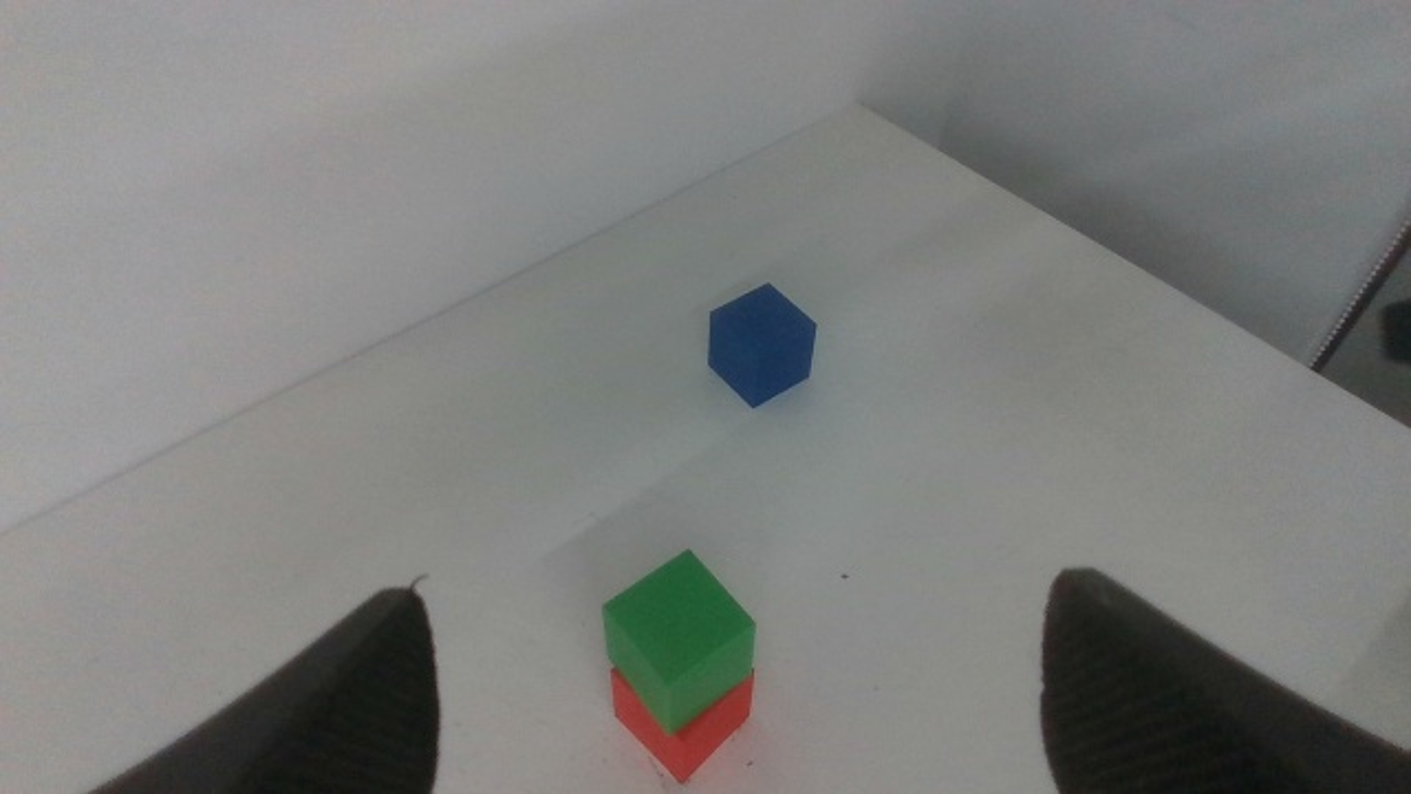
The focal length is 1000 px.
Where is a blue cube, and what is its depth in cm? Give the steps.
Position in the image: (761, 329)
Endpoints: (723, 307), (800, 380)
Size in the image = √((800 - 723)² + (380 - 307)²) = 106 px
Real size ≈ 7.1 cm
Distance from the camera = focal length × real size / size in the image = 1000 × 7.1 / 106 = 67.0 cm
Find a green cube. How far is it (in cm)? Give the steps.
Position in the image: (677, 627)
Endpoints: (638, 584), (722, 694)
Size in the image = √((722 - 638)² + (694 - 584)²) = 138 px
Real size ≈ 6.5 cm
Distance from the camera = focal length × real size / size in the image = 1000 × 6.5 / 138 = 47.1 cm
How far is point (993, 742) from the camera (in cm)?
51.0
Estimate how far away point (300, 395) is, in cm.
66.9
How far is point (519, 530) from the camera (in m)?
0.60
